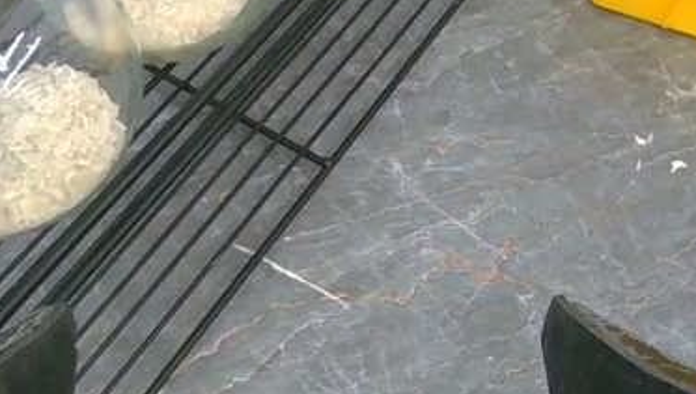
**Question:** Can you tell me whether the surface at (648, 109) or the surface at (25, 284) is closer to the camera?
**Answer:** The surface at (25, 284) is the nearer one.

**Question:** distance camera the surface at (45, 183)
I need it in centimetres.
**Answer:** The surface at (45, 183) sits about 23.1 cm away.

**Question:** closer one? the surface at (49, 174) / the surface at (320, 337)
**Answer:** The surface at (49, 174) is in front.

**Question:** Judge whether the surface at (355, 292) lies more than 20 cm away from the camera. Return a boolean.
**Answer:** True

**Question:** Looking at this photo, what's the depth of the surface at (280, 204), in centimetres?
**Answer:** Somewhere near 43.9 cm.

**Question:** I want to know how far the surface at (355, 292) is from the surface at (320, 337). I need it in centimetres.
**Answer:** Straight line: 3.1 cm.

